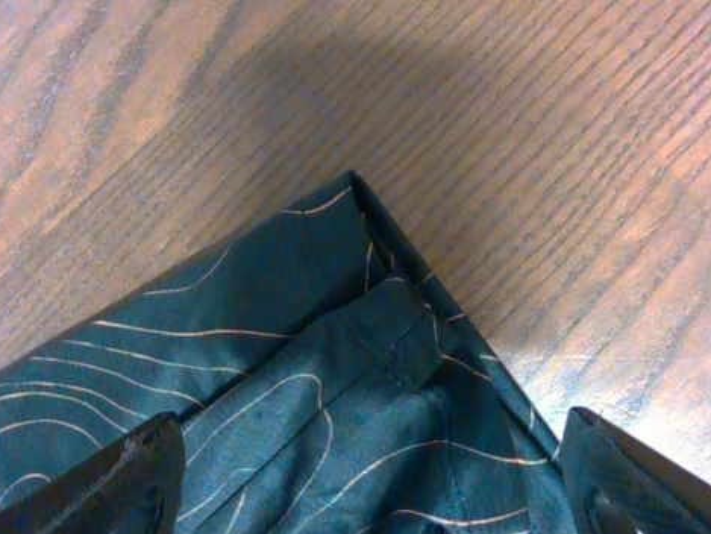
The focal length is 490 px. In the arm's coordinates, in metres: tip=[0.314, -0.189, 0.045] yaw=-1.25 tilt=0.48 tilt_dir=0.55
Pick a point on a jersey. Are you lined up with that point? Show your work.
Jersey: pixel (360, 349)
Going straight down, the gripper lands at: (386, 402)
Error right in the picture ≈ -0.008 m
Error up in the picture ≈ 0.014 m
Picture right, in the arm's axes = (cos(yaw), sin(yaw)) = (cos(-1.25), sin(-1.25)) = (0.315, -0.949)
Picture up, in the arm's axes = (-sin(yaw), cos(yaw)) = (0.949, 0.315)
Move = error right × picture right + error up × picture up = -0.008 × (0.315, -0.949) + 0.014 × (0.949, 0.315) = (0.011, 0.012) m
Goal = tip + move = (0.314, -0.189) + (0.011, 0.012) = (0.325, -0.177) m
Length of the move = √(0.011² + 0.012²) = 0.016 m
Lined up (within 0.02 m)? 0.016 < 0.02, so yes
